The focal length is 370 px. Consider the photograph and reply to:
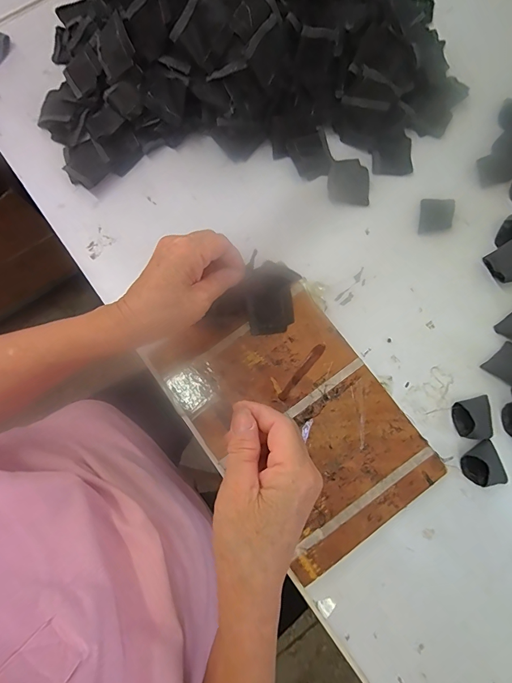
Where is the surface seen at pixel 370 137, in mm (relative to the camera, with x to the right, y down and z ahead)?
(138, -246, 445)

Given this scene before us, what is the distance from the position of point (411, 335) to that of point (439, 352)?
0.03m

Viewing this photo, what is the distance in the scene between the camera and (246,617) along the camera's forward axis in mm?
205

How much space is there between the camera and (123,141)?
0.44 metres

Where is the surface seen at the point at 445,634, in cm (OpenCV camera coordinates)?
(17.7, 27.4, 34.6)

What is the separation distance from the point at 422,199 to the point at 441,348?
0.582 ft

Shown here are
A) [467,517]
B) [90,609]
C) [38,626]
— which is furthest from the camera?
[467,517]

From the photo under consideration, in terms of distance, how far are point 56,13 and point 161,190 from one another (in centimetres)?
29.5

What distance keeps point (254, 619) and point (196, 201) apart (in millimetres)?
404

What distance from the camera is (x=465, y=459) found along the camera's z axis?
36.9 cm

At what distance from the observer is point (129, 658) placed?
229 millimetres

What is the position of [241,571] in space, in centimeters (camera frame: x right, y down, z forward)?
(-0.8, 12.7, 20.4)

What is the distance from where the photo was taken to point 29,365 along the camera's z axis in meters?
0.28

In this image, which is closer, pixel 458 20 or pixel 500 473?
pixel 500 473

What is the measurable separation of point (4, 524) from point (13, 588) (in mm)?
36

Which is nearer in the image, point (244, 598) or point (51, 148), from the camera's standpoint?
point (244, 598)

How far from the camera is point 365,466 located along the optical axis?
0.36 metres

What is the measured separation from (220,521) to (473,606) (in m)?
0.30

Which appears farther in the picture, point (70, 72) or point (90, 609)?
point (70, 72)

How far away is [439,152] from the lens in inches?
17.55

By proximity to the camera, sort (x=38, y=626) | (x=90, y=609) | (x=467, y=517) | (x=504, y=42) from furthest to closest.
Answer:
(x=504, y=42), (x=467, y=517), (x=90, y=609), (x=38, y=626)

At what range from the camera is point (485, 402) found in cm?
38.2

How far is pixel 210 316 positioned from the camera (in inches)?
15.16
